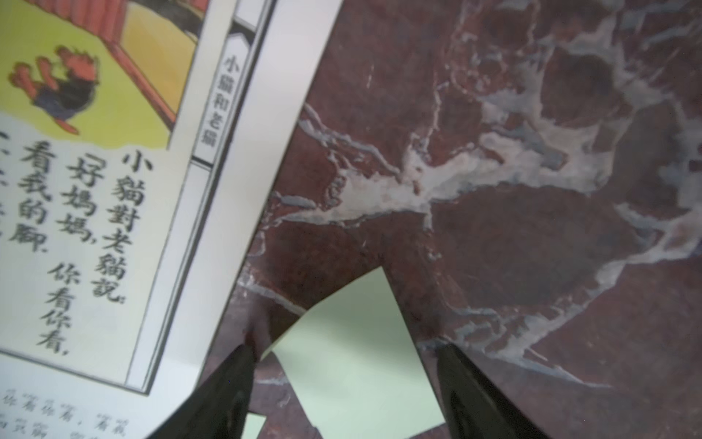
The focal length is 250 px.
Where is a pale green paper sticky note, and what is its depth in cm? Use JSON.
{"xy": [347, 355], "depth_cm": 9.8}
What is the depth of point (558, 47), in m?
0.074
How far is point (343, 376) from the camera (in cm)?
10.1
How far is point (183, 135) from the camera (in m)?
0.076
